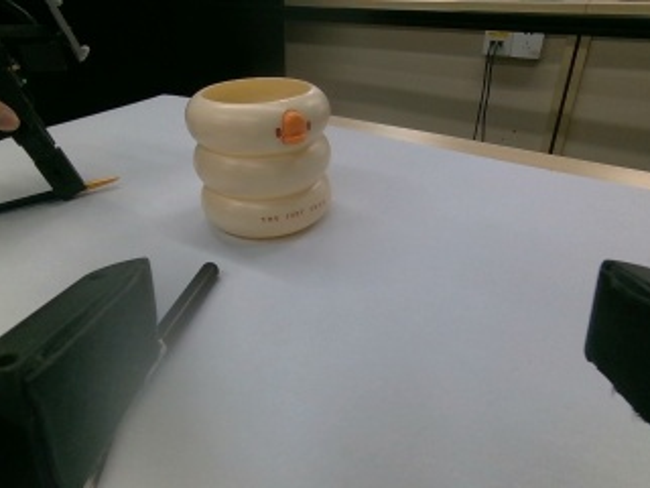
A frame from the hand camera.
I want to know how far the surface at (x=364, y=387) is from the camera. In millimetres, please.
about 212 millimeters
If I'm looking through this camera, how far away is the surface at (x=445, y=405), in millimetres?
about 202 millimeters
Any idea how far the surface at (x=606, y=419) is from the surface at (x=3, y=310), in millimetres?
about 332 millimeters
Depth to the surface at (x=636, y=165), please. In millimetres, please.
about 1333 millimeters
